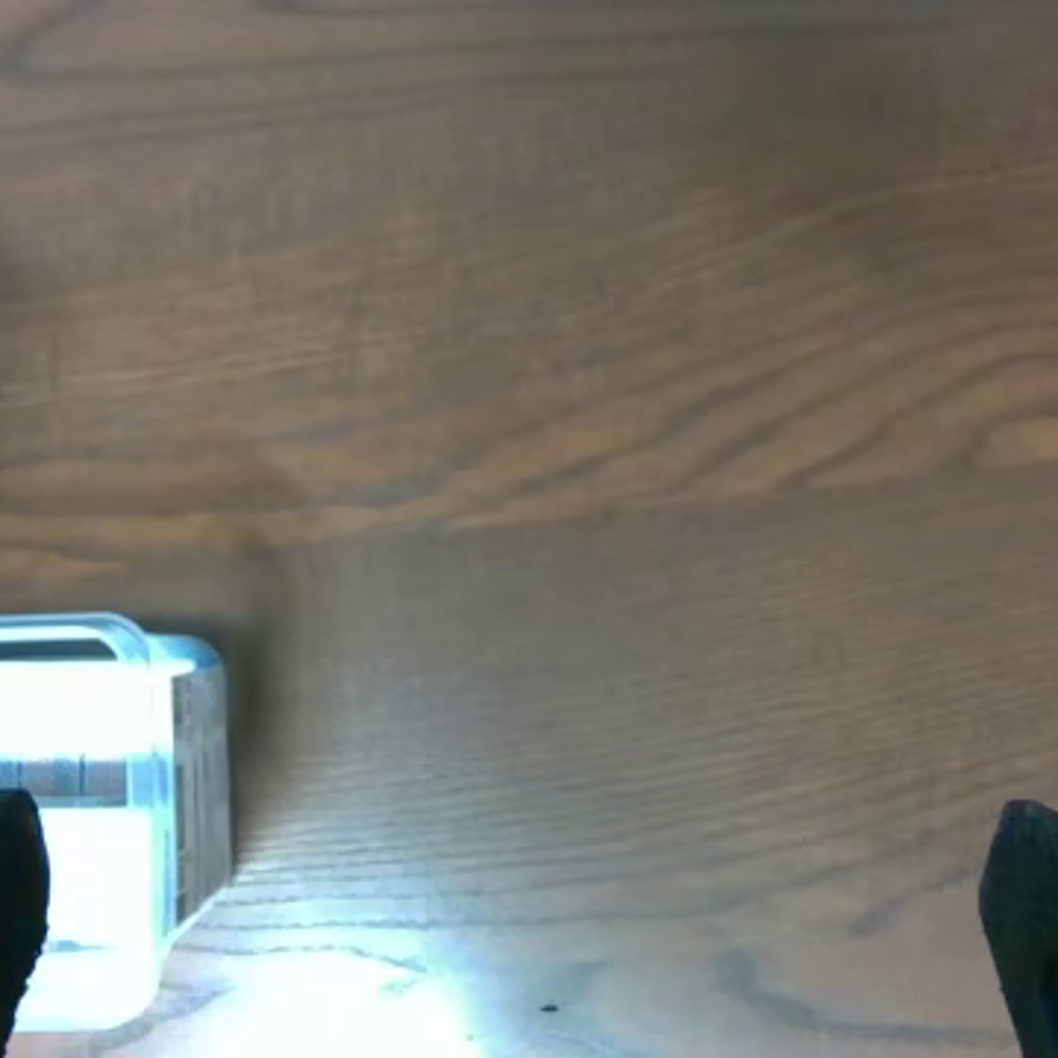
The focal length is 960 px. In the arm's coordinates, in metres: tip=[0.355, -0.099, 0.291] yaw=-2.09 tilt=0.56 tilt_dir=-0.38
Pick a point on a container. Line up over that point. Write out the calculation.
Container: at (139, 841)
Going straight down, the gripper lands at: (580, 704)
Error right in the picture ≈ -0.153 m
Error up in the picture ≈ -0.046 m
Picture right, in the arm's axes = (cos(yaw), sin(yaw)) = (cos(-2.09), sin(-2.09)) = (-0.496, -0.868)
Picture up, in the arm's axes = (-sin(yaw), cos(yaw)) = (0.868, -0.496)
Move = error right × picture right + error up × picture up = -0.153 × (-0.496, -0.868) + (-0.046) × (0.868, -0.496) = (0.036, 0.156) m
Goal = tip + move = (0.355, -0.099) + (0.036, 0.156) = (0.391, 0.057) m
Length of the move = √(0.036² + 0.156²) = 0.160 m
Lined up before moving (within 0.02 m)? 0.160 ≥ 0.02, so no
